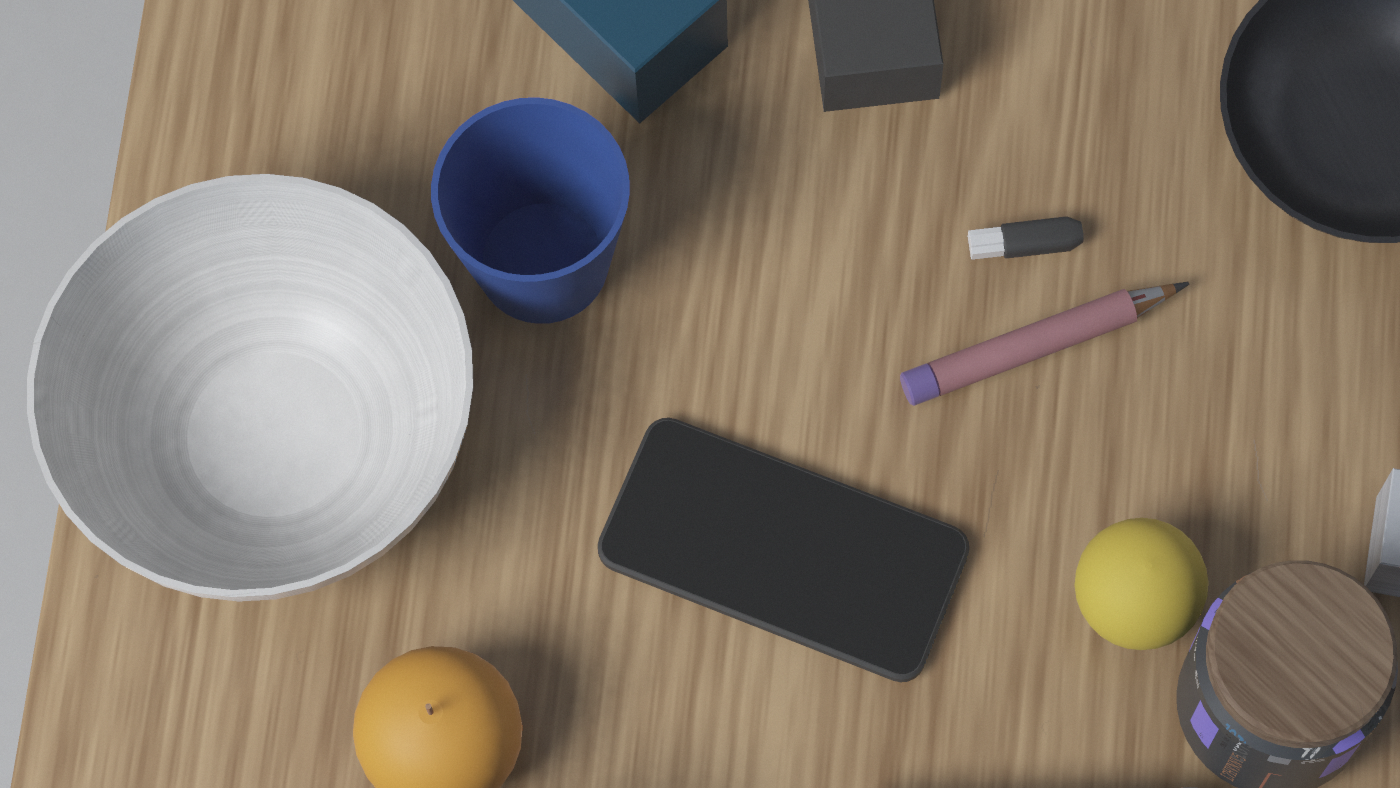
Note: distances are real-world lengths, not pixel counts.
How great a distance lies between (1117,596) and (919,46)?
271mm

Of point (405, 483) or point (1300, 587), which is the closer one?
point (1300, 587)

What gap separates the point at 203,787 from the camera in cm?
145.8

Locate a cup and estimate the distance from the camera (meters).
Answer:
(533, 205), 1.538 meters

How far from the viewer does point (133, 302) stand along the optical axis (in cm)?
149.3

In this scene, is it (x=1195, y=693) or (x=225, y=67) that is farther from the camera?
(x=225, y=67)

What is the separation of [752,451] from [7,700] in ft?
2.823

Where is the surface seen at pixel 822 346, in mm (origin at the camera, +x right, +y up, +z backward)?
(55, 21, -1518)

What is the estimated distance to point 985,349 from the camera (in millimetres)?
1499

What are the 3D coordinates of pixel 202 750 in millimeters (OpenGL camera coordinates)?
(-215, -154, -1463)

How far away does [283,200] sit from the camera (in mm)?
1480

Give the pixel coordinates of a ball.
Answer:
[1141, 584]

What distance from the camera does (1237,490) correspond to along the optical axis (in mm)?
1492

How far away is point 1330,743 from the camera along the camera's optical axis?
1.369m

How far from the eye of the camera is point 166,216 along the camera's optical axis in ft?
4.836

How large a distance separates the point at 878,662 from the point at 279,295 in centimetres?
31.4

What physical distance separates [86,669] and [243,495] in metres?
0.102

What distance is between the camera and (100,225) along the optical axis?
229.9 cm
